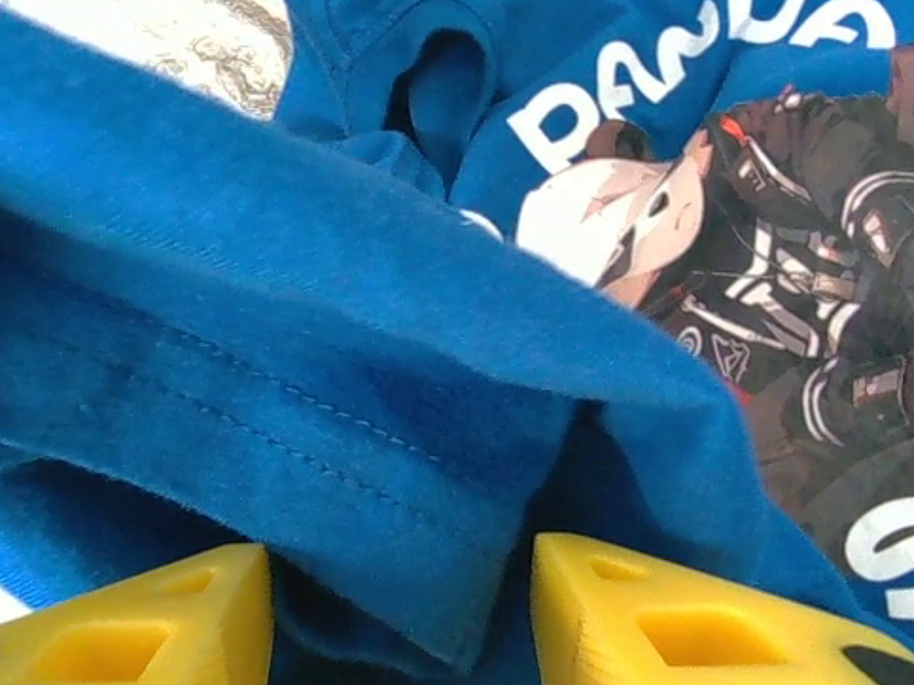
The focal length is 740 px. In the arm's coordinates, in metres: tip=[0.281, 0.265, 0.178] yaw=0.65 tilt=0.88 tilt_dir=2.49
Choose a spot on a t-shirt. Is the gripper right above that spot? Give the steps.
T-shirt: at (122, 326)
Spot straight below the gripper: (400, 573)
Error right in the picture ≈ -0.019 m
Error up in the picture ≈ 0.025 m
Picture right, in the arm's axes = (cos(yaw), sin(yaw)) = (cos(0.65), sin(0.65)) = (0.796, 0.605)
Picture up, in the arm's axes = (-sin(yaw), cos(yaw)) = (-0.605, 0.796)
Move = error right × picture right + error up × picture up = -0.019 × (0.796, 0.605) + 0.025 × (-0.605, 0.796) = (-0.030, 0.008) m
Target = tip + move = (0.281, 0.265) + (-0.030, 0.008) = (0.251, 0.273) m
Length of the move = √((-0.030)² + 0.008²) = 0.031 m
Lined up (within 0.02 m)? 0.031 ≥ 0.02, so no
